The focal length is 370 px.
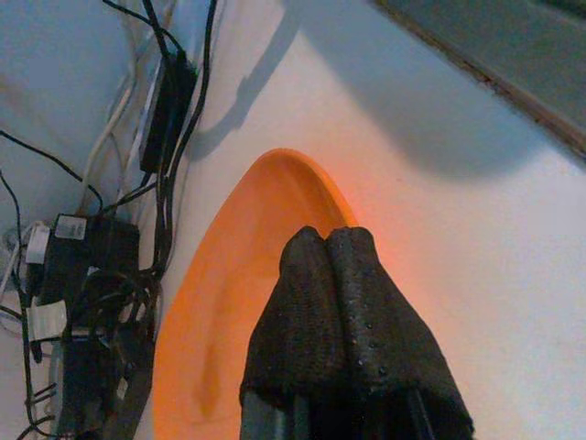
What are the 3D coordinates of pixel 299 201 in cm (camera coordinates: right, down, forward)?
(0.2, -1.0, 16.1)

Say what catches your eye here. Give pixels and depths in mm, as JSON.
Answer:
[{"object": "table", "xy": [514, 302], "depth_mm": 93}]

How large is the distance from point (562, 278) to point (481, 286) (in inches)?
0.77

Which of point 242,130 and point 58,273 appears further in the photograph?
point 58,273

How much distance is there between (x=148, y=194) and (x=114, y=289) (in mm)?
144

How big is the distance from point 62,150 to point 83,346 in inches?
9.41

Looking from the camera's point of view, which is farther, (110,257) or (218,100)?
(110,257)

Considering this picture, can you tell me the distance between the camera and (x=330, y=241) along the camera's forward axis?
91 millimetres

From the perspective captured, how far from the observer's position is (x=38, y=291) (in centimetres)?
46.5

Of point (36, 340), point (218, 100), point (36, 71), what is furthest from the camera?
point (36, 340)

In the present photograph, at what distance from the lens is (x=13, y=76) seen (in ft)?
1.23

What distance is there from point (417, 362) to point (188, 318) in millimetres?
227

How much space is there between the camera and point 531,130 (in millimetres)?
94

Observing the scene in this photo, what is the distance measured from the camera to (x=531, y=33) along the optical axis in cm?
9.9

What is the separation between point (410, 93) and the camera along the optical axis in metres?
0.13

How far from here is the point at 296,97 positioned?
0.20 meters

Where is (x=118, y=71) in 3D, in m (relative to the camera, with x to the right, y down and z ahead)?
(-0.191, -0.167, 0.399)

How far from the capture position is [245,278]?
21.2cm
